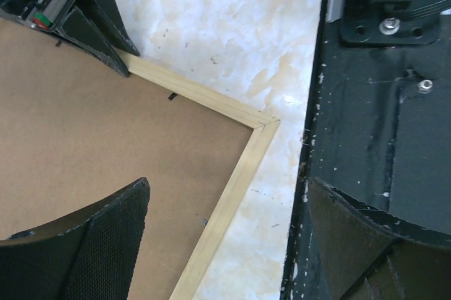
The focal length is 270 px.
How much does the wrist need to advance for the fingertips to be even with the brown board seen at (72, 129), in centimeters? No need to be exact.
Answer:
10
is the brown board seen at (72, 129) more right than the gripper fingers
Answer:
No.
